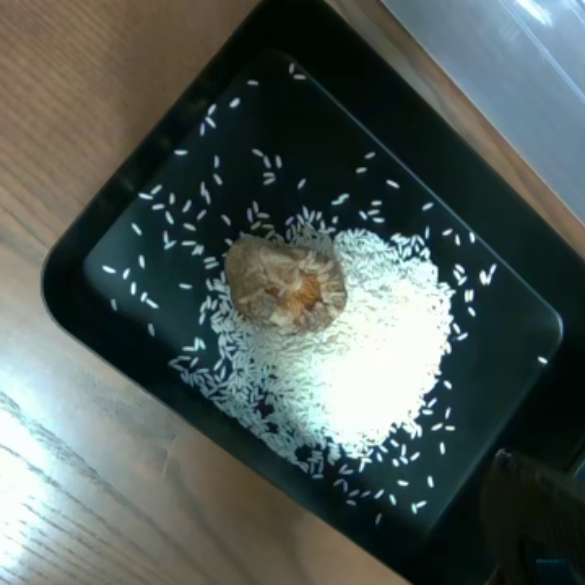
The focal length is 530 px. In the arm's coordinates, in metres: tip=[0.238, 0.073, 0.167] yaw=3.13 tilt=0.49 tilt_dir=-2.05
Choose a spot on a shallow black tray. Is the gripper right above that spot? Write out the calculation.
Shallow black tray: pixel (320, 119)
Spot straight below the gripper: (151, 352)
Gap right in the image: about 0.088 m
Gap up in the image: about 0.122 m
Image right, in the arm's axes = (cos(yaw), sin(yaw)) = (cos(3.13), sin(3.13)) = (-1.000, 0.012)
Image up, in the arm's axes = (-sin(yaw), cos(yaw)) = (-0.012, -1.000)
Move = gap right * image right + gap up * image up = 0.088 * (-1.000, 0.012) + 0.122 * (-0.012, -1.000) = (-0.089, -0.121) m
New position = tip + move = (0.238, 0.073) + (-0.089, -0.121) = (0.149, -0.048) m
Length of the move = sqrt((-0.089)^2 + (-0.121)^2) = 0.150 m
Lined up (within 0.02 m)? 0.150 >= 0.02, so no
